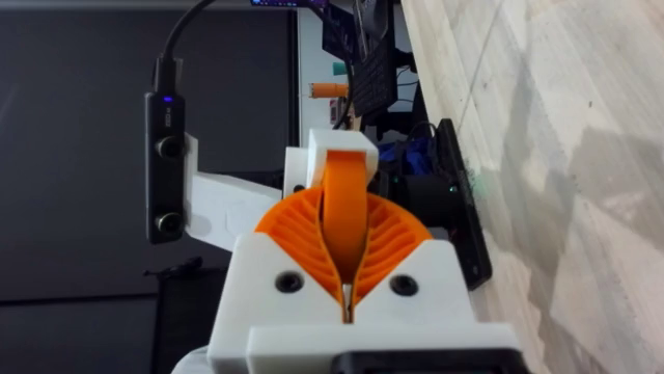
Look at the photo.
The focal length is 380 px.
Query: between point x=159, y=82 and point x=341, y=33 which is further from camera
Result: Point x=341, y=33.
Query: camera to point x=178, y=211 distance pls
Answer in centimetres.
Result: 29.4 cm.
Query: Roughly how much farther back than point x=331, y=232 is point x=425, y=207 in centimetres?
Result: 31.9 cm.
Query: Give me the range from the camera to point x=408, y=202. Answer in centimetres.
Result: 42.7 cm.
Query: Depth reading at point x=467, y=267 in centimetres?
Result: 40.9 cm.
